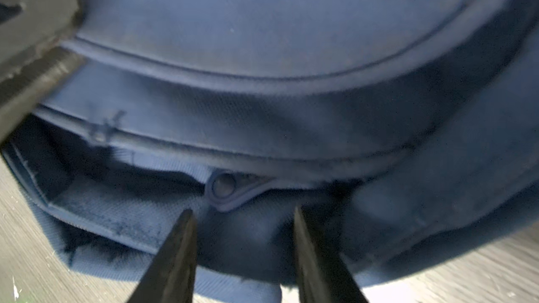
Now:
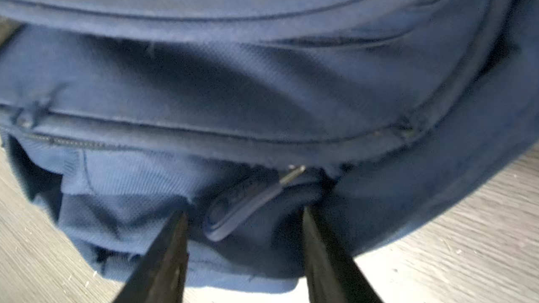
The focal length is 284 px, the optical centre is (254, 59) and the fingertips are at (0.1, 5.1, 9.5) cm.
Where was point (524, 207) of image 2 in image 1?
out of view
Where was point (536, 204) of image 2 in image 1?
out of view
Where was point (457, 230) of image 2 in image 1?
[511, 268]
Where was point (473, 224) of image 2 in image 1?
[535, 263]
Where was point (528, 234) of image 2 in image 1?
out of view
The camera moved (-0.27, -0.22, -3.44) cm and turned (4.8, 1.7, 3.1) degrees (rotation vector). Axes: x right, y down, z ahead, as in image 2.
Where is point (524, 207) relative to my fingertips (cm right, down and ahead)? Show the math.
Match in image 1: out of view, so can't triangulate
Estimated depth: about 12.0 cm
Right of the camera: about 11.5 cm
Down from the camera: about 5.8 cm
Offset = (right, down, depth) - fingertips = (11.5, 5.8, 12.0) - (0.1, 5.1, 9.5) = (11.4, 0.7, 2.5) cm
Would closing now pinch that exact spot? no
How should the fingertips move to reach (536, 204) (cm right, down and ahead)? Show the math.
Match in image 1: out of view, so can't triangulate
Estimated depth: about 11.9 cm
Right of the camera: about 11.9 cm
Down from the camera: about 5.7 cm
Offset = (right, down, depth) - fingertips = (11.9, 5.7, 11.9) - (0.1, 5.1, 9.5) = (11.8, 0.6, 2.4) cm
Would closing now pinch that exact spot? no
